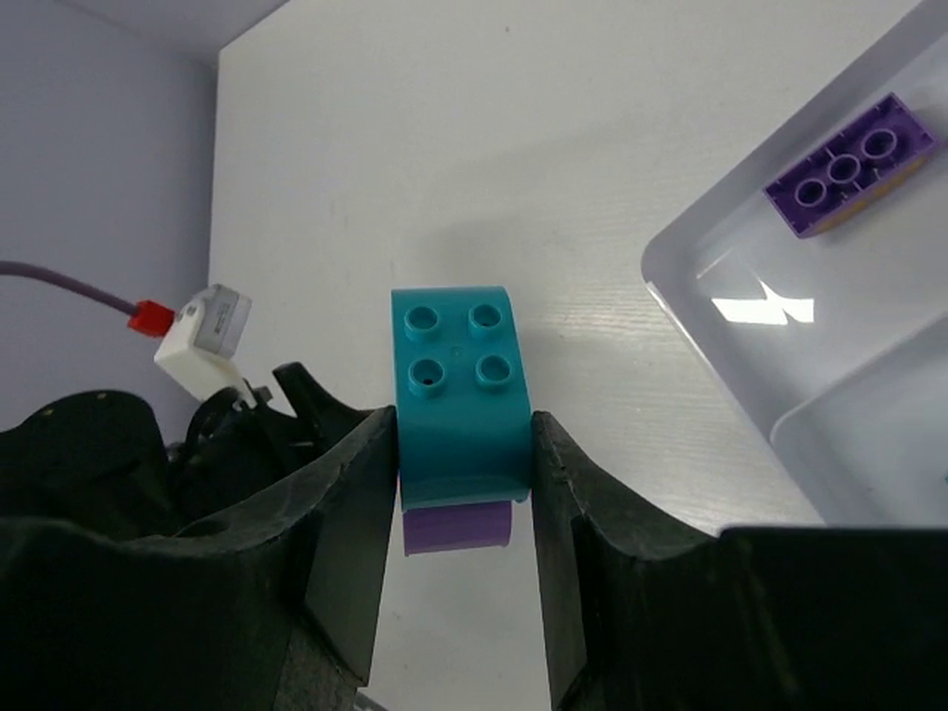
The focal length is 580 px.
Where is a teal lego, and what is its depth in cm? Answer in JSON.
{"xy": [462, 400], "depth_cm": 14.0}
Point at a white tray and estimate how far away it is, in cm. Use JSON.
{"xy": [821, 329], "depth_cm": 28.2}
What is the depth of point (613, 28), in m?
0.37
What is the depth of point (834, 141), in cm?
26.4
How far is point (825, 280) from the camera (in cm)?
28.2
